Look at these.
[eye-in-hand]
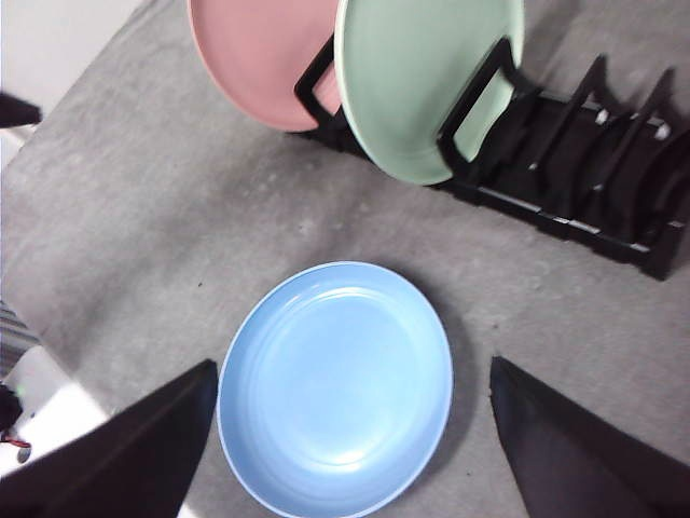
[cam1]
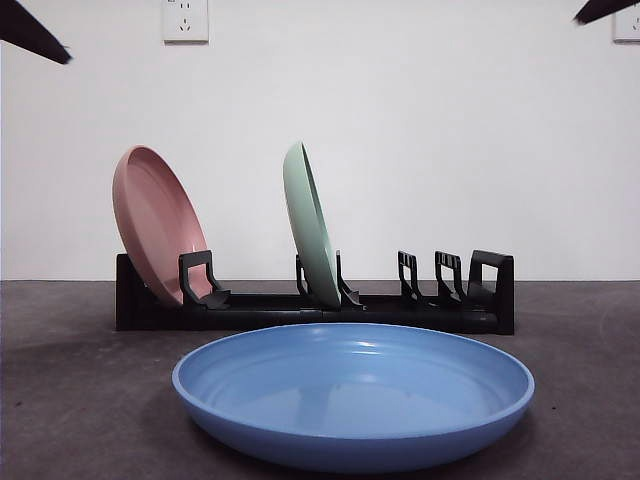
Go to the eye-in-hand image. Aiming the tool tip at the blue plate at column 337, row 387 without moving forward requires 0.5 inches to the left and 6.5 inches down.
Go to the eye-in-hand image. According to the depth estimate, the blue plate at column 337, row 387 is 15.3 inches from the camera.
